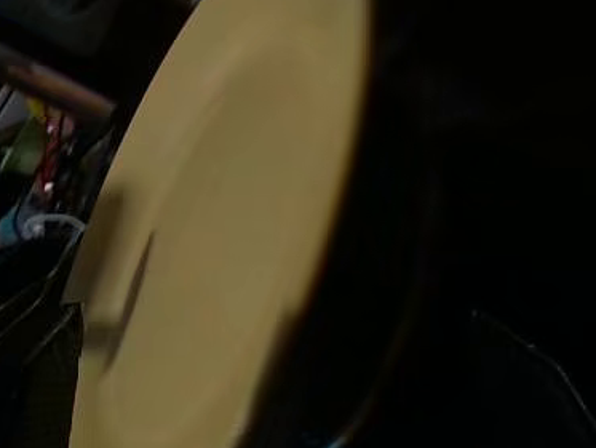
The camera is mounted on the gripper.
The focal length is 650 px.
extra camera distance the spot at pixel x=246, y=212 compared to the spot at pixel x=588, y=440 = 4.2 inches.
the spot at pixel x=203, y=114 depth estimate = 9.4 inches.
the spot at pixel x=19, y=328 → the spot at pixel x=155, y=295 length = 5.0 inches.
